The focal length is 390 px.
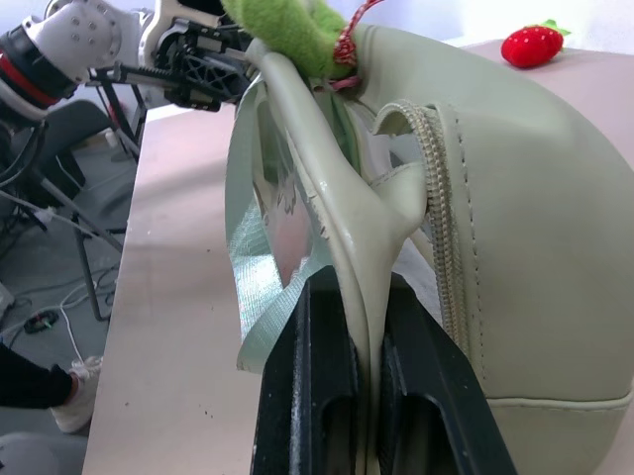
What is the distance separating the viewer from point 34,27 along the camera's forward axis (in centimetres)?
29.2

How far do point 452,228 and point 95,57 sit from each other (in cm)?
33.5

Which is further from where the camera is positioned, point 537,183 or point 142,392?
point 142,392

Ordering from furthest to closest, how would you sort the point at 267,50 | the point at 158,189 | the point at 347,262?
the point at 158,189 > the point at 267,50 > the point at 347,262

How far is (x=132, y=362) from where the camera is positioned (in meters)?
0.247

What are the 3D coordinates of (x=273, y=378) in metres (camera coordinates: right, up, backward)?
(-0.006, -0.021, -0.059)

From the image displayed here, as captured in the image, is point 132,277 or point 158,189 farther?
point 158,189

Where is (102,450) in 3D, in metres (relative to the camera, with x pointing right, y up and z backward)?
(-0.108, -0.111, -0.200)

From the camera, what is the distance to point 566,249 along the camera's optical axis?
0.085m

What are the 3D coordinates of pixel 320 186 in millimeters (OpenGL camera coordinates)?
(2, 10, -75)

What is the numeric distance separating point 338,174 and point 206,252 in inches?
10.91

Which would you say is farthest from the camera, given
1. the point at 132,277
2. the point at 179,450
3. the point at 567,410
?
the point at 132,277

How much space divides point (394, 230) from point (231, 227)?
0.161m

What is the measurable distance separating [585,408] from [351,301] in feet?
0.231

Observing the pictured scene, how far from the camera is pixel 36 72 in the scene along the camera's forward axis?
296 mm

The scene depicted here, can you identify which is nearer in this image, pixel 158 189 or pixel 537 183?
pixel 537 183

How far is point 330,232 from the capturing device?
6.9 cm

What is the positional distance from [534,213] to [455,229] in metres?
0.019

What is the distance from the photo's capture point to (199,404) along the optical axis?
21.4 cm

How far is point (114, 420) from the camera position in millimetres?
214

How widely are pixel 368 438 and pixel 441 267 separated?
36 mm

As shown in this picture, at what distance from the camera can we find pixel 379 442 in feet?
0.206

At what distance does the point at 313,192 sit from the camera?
0.252 feet
